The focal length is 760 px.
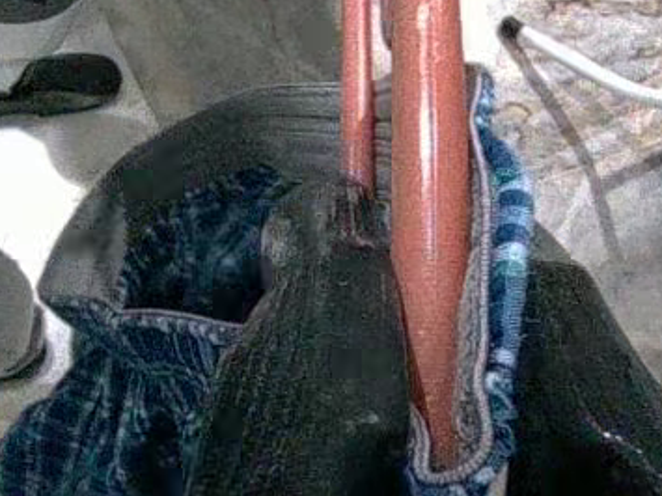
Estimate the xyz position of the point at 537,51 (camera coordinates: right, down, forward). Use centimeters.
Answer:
(29.1, -27.7, 104.3)

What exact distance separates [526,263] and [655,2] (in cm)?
126.4

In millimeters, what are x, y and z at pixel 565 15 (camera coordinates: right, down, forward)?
(351, -347, 1104)

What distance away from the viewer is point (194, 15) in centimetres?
92.1

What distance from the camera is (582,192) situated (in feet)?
3.519

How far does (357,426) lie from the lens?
5.7 centimetres

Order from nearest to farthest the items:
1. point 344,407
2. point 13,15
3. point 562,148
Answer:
1. point 344,407
2. point 13,15
3. point 562,148

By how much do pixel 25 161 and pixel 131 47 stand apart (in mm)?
182

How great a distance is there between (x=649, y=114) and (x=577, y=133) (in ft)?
0.473

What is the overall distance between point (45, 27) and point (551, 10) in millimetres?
776

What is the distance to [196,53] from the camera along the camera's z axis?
0.914 m

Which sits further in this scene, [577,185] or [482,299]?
[577,185]

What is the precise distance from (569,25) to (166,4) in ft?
1.929

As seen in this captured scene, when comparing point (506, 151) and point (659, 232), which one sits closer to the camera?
point (506, 151)

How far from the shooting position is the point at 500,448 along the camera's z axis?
6.1 centimetres

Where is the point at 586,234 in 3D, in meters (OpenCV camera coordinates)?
(0.364, -0.020, 1.065)

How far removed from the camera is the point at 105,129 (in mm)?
864

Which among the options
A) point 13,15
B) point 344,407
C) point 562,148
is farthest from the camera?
point 562,148

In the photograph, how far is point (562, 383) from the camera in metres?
0.062

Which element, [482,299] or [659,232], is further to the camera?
[659,232]

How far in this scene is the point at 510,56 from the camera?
106.2 cm

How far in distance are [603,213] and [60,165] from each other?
0.734 meters

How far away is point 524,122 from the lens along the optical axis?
105.6cm
